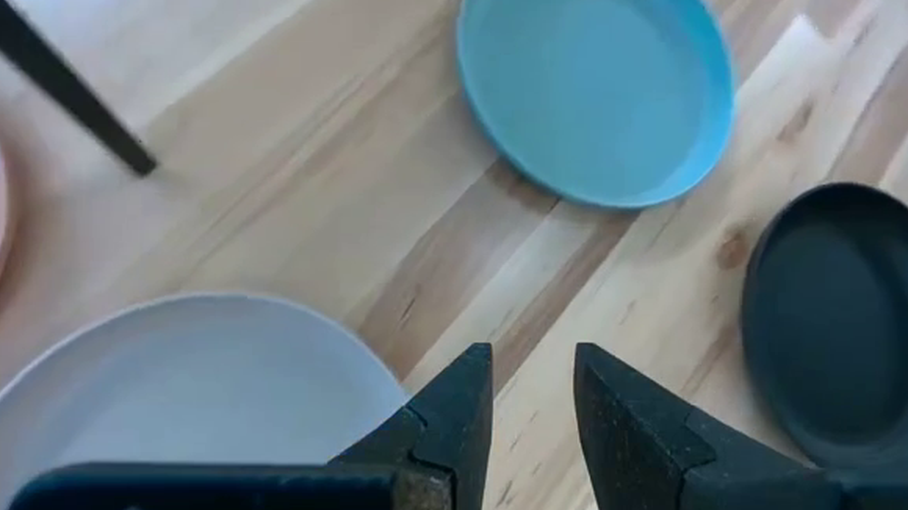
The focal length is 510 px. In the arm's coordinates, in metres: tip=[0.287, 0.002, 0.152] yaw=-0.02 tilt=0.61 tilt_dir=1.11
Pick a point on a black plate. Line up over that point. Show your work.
Black plate: pixel (857, 310)
Spot straight below the gripper: (423, 375)
Offset right in the image ≈ 0.306 m
Offset up in the image ≈ 0.044 m
Image right, in the arm's axes = (cos(yaw), sin(yaw)) = (cos(-0.02), sin(-0.02)) = (1.000, -0.020)
Image up, in the arm's axes = (-sin(yaw), cos(yaw)) = (0.020, 1.000)
Move = offset right · image right + offset up · image up = 0.306 · (1.000, -0.020) + 0.044 · (0.020, 1.000) = (0.307, 0.038) m
Goal = tip + move = (0.287, 0.002) + (0.307, 0.038) = (0.594, 0.040) m
Distance to move = √(0.307² + 0.038²) = 0.309 m
Lined up to begin with (within 0.02 m)? 0.309 ≥ 0.02, so no
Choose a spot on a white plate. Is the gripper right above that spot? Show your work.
White plate: pixel (227, 377)
Spot straight below the gripper: (423, 375)
Offset right in the image ≈ -0.093 m
Offset up in the image ≈ -0.001 m
Image right, in the arm's axes = (cos(yaw), sin(yaw)) = (cos(-0.02), sin(-0.02)) = (1.000, -0.020)
Image up, in the arm's axes = (-sin(yaw), cos(yaw)) = (0.020, 1.000)
Move = offset right · image right + offset up · image up = -0.093 · (1.000, -0.020) + (-0.001) · (0.020, 1.000) = (-0.093, 0.001) m
Goal = tip + move = (0.287, 0.002) + (-0.093, 0.001) = (0.194, 0.003) m
Distance to move = √((-0.093)² + 0.001²) = 0.093 m
Lined up (within 0.02 m)? 0.093 ≥ 0.02, so no
